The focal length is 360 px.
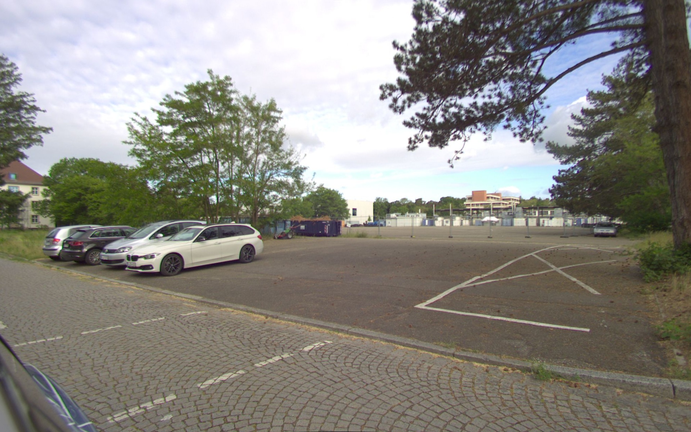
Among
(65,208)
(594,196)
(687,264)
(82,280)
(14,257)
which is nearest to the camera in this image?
(687,264)

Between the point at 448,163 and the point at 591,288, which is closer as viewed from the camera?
the point at 591,288

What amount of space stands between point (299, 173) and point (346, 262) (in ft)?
44.9

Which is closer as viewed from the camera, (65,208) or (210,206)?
(210,206)

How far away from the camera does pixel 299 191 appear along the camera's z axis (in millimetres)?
25243

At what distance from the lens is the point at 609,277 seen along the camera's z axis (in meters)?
8.50

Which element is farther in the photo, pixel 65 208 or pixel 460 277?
pixel 65 208

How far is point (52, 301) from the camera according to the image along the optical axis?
7.31 m

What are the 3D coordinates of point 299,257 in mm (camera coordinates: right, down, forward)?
(-1620, 1666, 14242)

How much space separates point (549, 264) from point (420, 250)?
593 cm

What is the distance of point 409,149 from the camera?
11163 millimetres

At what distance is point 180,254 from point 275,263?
3.33 metres

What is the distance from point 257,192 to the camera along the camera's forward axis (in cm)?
2390

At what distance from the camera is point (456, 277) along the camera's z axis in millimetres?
8946

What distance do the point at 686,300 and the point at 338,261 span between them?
903 centimetres

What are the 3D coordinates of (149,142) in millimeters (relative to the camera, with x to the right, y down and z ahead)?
(-9770, -3576, 18365)

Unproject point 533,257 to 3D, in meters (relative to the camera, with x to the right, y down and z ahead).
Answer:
(6.66, 1.45, 12.39)

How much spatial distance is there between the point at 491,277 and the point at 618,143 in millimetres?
36933

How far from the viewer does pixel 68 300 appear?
751 centimetres

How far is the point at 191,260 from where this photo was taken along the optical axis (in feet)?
36.4

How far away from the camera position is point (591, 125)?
41.5 meters

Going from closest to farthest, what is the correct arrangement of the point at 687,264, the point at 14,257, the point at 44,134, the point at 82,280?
the point at 687,264 < the point at 82,280 < the point at 14,257 < the point at 44,134

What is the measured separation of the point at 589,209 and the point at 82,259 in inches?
1960
